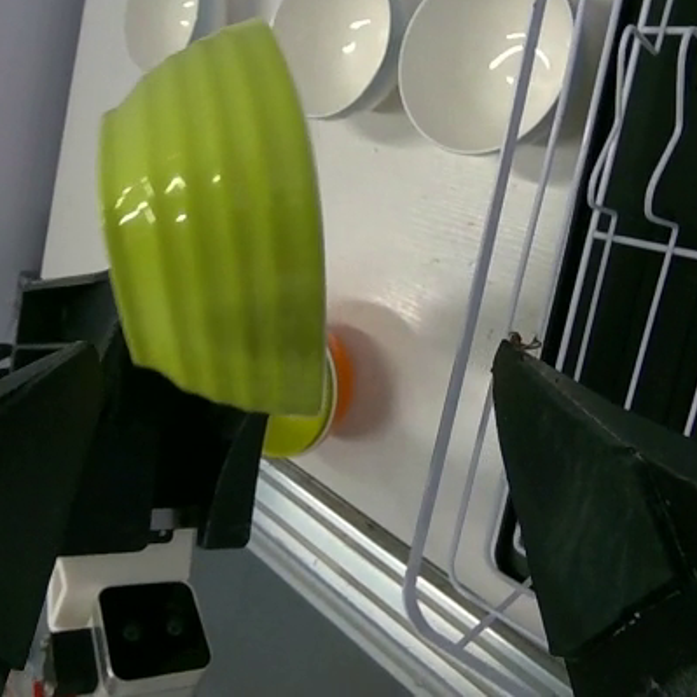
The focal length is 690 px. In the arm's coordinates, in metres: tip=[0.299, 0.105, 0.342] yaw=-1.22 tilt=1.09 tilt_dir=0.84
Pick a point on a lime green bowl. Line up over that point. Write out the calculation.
Lime green bowl: at (208, 191)
Going straight down, the gripper lands at: (672, 320)
Gap right in the picture ≈ -0.013 m
Gap up in the picture ≈ 0.037 m
Picture right, in the arm's axes = (cos(yaw), sin(yaw)) = (cos(-1.22), sin(-1.22)) = (0.344, -0.939)
Picture up, in the arm's axes = (-sin(yaw), cos(yaw)) = (0.939, 0.344)
Move = gap right * picture right + gap up * picture up = -0.013 * (0.344, -0.939) + 0.037 * (0.939, 0.344) = (0.030, 0.025) m
Target = tip + move = (0.299, 0.105) + (0.030, 0.025) = (0.329, 0.130) m
Length of the move = sqrt(0.030^2 + 0.025^2) = 0.039 m
Lined up already (within 0.02 m)? 0.039 >= 0.02, so no
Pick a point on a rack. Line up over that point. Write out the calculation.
Rack: at (655, 34)
Going straight down, the gripper lands at: (672, 320)
Gap right in the picture ≈ -0.006 m
Gap up in the picture ≈ 0.149 m
Picture right, in the arm's axes = (cos(yaw), sin(yaw)) = (cos(-1.22), sin(-1.22)) = (0.344, -0.939)
Picture up, in the arm's axes = (-sin(yaw), cos(yaw)) = (0.939, 0.344)
Move = gap right * picture right + gap up * picture up = -0.006 * (0.344, -0.939) + 0.149 * (0.939, 0.344) = (0.138, 0.057) m
Target = tip + move = (0.299, 0.105) + (0.138, 0.057) = (0.437, 0.162) m
Length of the move = sqrt(0.138^2 + 0.057^2) = 0.149 m
Lined up already (within 0.02 m)? 0.149 >= 0.02, so no
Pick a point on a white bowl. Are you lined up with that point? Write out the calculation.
White bowl: at (336, 23)
Going straight down, the gripper lands at: (672, 320)
Gap right in the picture ≈ -0.244 m
Gap up in the picture ≈ 0.223 m
Picture right, in the arm's axes = (cos(yaw), sin(yaw)) = (cos(-1.22), sin(-1.22)) = (0.344, -0.939)
Picture up, in the arm's axes = (-sin(yaw), cos(yaw)) = (0.939, 0.344)
Move = gap right * picture right + gap up * picture up = -0.244 * (0.344, -0.939) + 0.223 * (0.939, 0.344) = (0.125, 0.306) m
Target = tip + move = (0.299, 0.105) + (0.125, 0.306) = (0.424, 0.411) m
Length of the move = sqrt(0.125^2 + 0.306^2) = 0.331 m
Lined up (within 0.02 m)? 0.331 >= 0.02, so no
